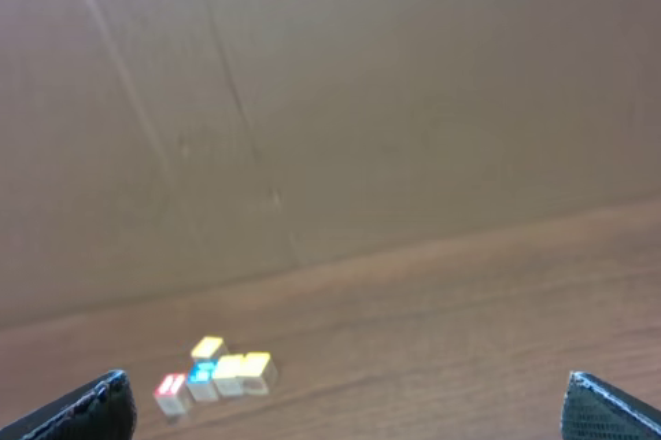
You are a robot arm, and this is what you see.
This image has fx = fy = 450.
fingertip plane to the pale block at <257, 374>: 11.6 inches
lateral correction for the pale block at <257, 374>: left
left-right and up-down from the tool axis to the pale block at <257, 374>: 3.8 inches to the left, 10.2 inches down
